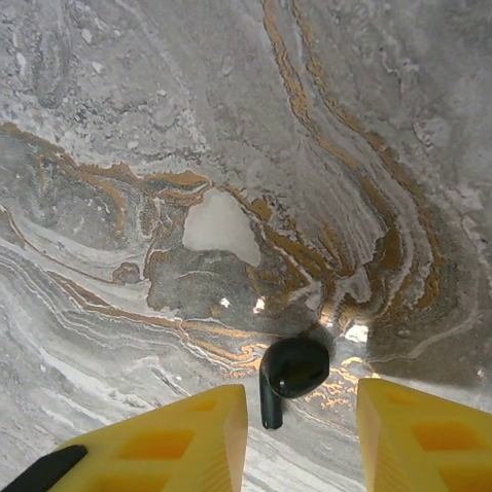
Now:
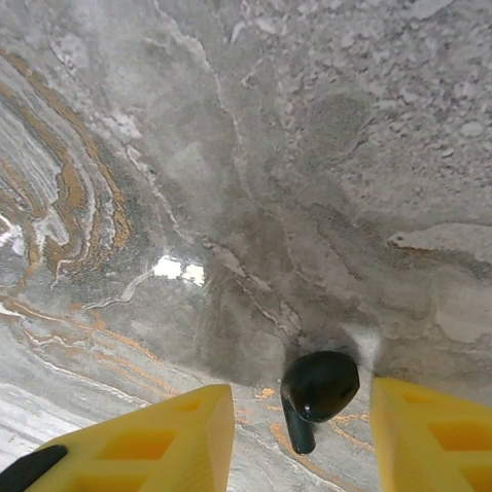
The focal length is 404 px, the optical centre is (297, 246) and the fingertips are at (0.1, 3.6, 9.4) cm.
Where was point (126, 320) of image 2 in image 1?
[405, 376]
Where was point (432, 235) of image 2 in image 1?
out of view
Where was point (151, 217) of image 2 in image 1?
[468, 282]
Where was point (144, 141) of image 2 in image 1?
[484, 213]
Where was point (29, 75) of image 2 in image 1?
[381, 151]
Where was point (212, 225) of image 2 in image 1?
out of view
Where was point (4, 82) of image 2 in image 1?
[354, 156]
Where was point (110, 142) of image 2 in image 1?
[447, 212]
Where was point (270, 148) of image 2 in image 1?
out of view
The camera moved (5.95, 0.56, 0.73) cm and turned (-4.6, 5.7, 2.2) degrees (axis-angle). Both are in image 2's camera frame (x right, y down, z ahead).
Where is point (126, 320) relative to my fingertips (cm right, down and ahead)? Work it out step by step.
In image 1: (405, 376)
Lens distortion: small
Corrected for the turn = (405, 376) rotated by (4.6, -5.7, -2.2) degrees = (365, 335)
Parallax in x = 365 - 126 = 239 px
Pixels from centre = 365 - 297 = 68 px
Depth = (focal length * move right - pixels from centre * move ahead) / parallax = (404 * 5.95 - 68 * 0.73) / 239 = (2403.8 - 49.64) / 239 = 2354.16 / 239 = 9.9 cm
Right of the camera = (x - centre x) * depth / focal length = (126 - 297) * 9.9 / 404 = -4.2 cm
Down from the camera = (y - centre y) * depth / focal length = (320 - 246) * 9.9 / 404 = 1.8 cm
Offset = (right, down, depth) - fingertips = (-4.2, 1.8, 9.9) - (0.1, 3.6, 9.4) = (-4.3, -1.8, 0.5) cm
Is that point where the fingertips would close? maybe
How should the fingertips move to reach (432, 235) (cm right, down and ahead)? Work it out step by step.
In image 1: out of view, so can't triangulate
Estimated depth: about 7.7 cm
Right of the camera = (x - centre x) * depth / focal length = (432 - 297) * 7.7 / 404 = 2.6 cm
Down from the camera = (y - centre y) * depth / focal length = (235 - 246) * 7.7 / 404 = -0.2 cm
Offset = (right, down, depth) - fingertips = (2.6, -0.2, 7.7) - (0.1, 3.6, 9.4) = (2.5, -3.8, -1.7) cm
Is that point where the fingertips would close? no
